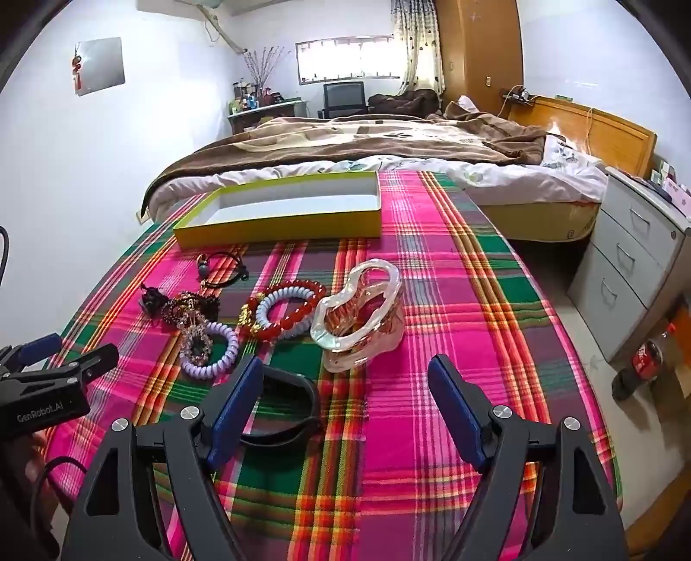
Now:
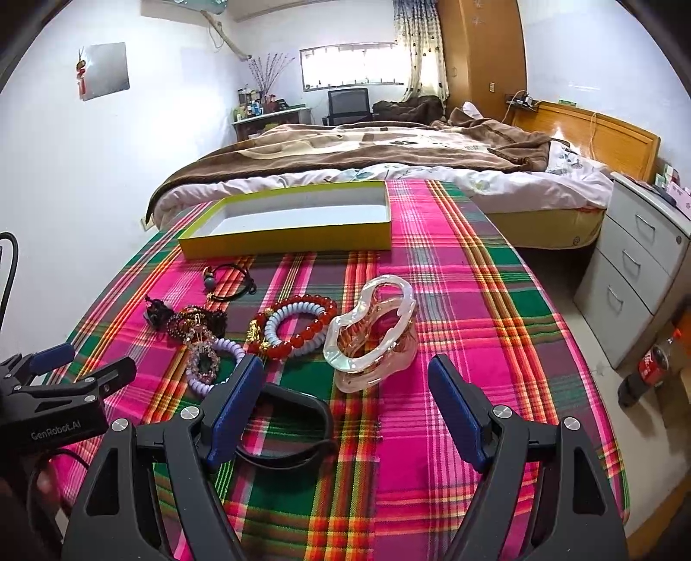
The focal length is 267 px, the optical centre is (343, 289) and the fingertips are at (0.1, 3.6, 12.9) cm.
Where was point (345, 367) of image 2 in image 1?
[330, 346]
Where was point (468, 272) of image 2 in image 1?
[457, 259]
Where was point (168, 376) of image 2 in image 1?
[162, 360]
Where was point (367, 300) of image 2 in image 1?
[355, 282]
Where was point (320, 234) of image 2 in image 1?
[312, 222]
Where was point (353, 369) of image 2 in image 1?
[339, 347]
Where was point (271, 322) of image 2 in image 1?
[262, 306]
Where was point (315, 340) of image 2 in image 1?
[305, 322]
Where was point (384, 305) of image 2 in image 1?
[372, 289]
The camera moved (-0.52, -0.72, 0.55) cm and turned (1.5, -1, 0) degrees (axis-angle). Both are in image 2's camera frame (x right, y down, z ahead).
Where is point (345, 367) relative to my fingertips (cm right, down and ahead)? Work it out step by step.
Same point in image 1: (330, 346)
Lens distortion: too large to triangulate
Depth by eye ≈ 14.1 cm
Right of the camera ≈ 0.1 cm
Down from the camera ≈ 4.3 cm
From the fingertips = (right, down, depth) - fingertips = (0.1, 4.3, 14.1) - (0.1, 3.6, 12.9) = (0.0, 0.7, 1.2) cm
Between the fingers? maybe
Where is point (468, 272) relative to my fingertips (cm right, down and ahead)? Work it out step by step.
Same point in image 1: (457, 259)
Lens distortion: small
Without the rotation = (457, 259) rotated by (-1.5, 1, 0) degrees = (462, 266)
Shift in x = 462 - 468 = -6 px, too small to triangulate
Depth by eye ≈ 24.7 cm
Right of the camera ≈ 12.6 cm
Down from the camera ≈ -1.8 cm
From the fingertips = (right, down, depth) - fingertips = (12.6, -1.8, 24.7) - (0.1, 3.6, 12.9) = (12.5, -5.4, 11.8) cm
Between the fingers? no
